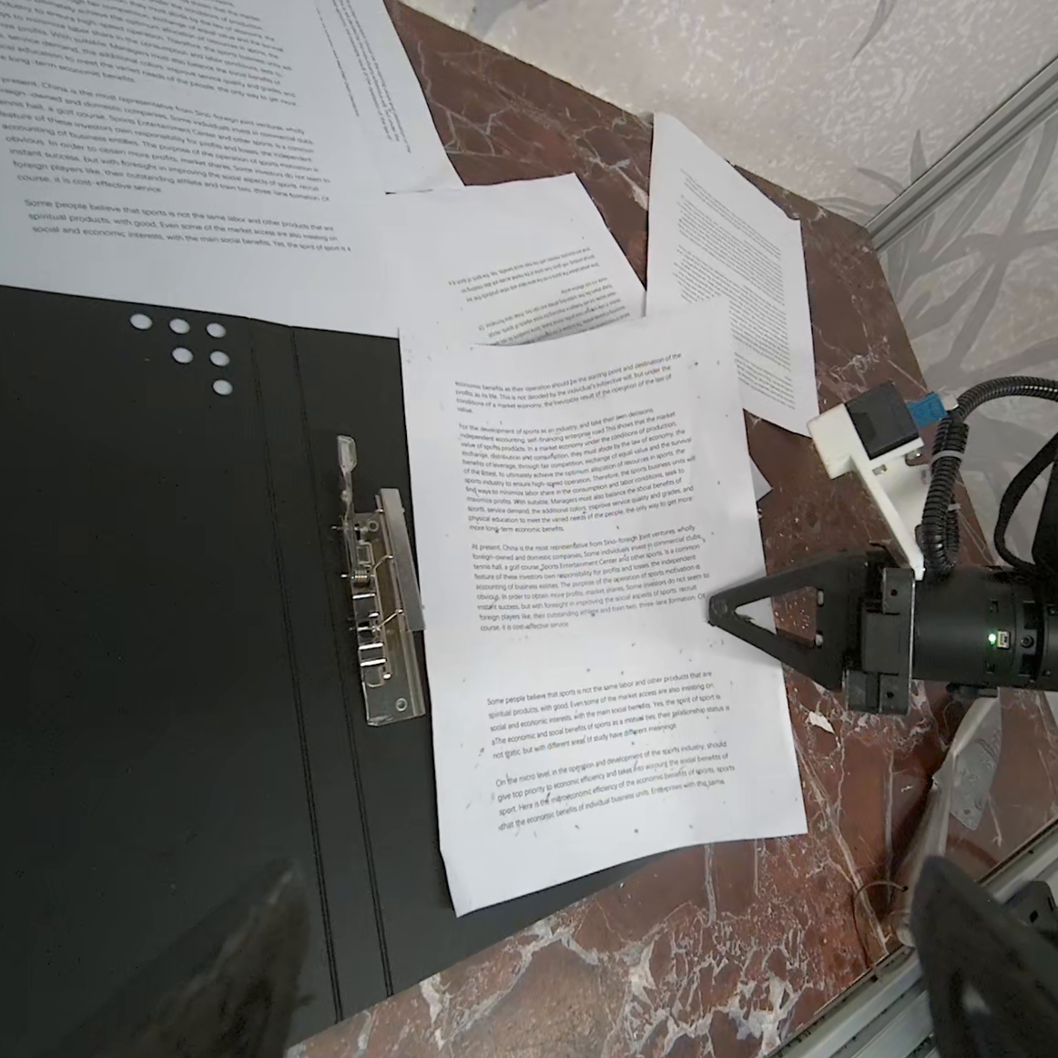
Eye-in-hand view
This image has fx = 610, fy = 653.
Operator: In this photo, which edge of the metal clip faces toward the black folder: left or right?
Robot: Left
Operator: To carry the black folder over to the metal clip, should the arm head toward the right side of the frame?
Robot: Yes
